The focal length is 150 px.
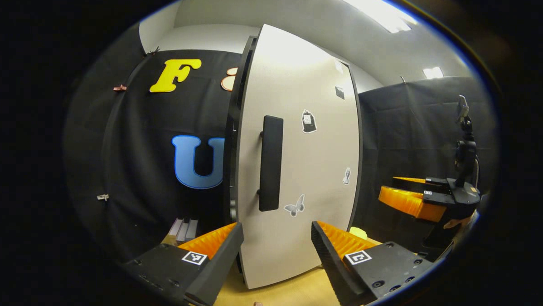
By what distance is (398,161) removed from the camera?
0.765 meters

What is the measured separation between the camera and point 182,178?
24.66 inches

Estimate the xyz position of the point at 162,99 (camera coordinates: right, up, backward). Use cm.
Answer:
(-61.1, 34.1, -58.9)

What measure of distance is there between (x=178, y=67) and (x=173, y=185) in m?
0.794

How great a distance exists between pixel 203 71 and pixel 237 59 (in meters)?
0.262

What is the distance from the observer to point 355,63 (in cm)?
131.6

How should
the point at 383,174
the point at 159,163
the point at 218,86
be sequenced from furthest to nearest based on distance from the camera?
the point at 383,174 → the point at 218,86 → the point at 159,163

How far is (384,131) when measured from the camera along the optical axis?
911 millimetres

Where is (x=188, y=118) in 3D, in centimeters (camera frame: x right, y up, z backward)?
(-43.4, 20.7, -64.9)

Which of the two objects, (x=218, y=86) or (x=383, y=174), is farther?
(x=383, y=174)

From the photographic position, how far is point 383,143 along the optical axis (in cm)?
91.2

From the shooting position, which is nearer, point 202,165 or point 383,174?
point 202,165

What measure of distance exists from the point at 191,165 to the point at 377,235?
1.424m

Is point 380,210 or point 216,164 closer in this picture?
point 216,164

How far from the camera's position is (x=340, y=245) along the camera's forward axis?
8.3cm

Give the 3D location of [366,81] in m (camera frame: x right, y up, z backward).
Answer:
(1.167, 1.025, -1.318)

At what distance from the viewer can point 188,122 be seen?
2.133 feet

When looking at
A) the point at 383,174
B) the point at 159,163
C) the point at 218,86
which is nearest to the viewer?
the point at 159,163

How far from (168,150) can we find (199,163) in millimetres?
188

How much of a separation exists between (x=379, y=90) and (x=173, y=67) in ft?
5.255

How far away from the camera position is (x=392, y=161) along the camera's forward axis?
0.813 m

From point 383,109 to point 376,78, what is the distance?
1.088m

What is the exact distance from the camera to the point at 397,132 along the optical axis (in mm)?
788
